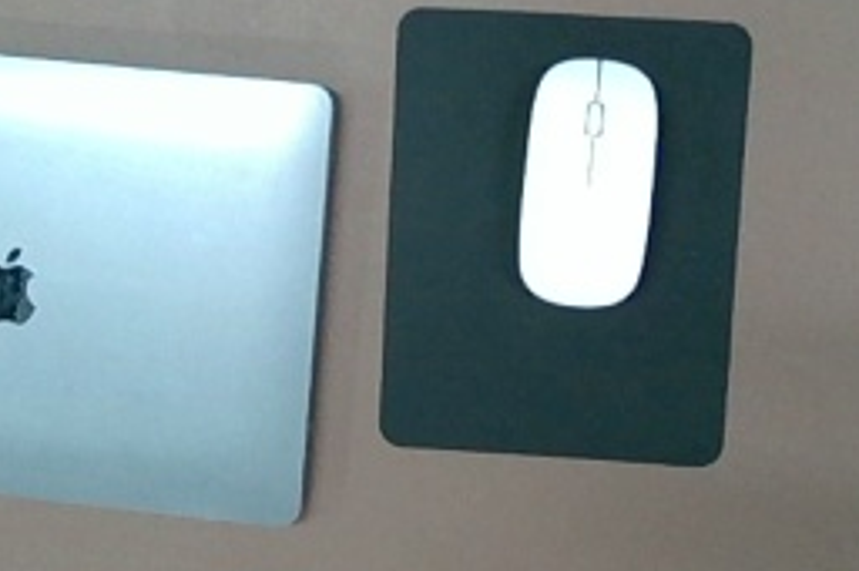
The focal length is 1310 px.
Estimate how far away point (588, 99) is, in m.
0.60
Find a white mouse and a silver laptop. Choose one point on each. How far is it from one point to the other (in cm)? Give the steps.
White mouse: pixel (592, 119), depth: about 59.9 cm
Silver laptop: pixel (25, 277), depth: about 62.6 cm
Gap across the image: about 28.0 cm
Depth gap = 62.6 - 59.9 = 2.7 cm
Straight-line distance = sqrt(gap across the image^2 + depth gap^2) = sqrt(28.0^2 + 2.7^2) = 28.1 cm
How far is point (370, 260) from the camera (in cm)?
62.1
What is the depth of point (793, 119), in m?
0.60
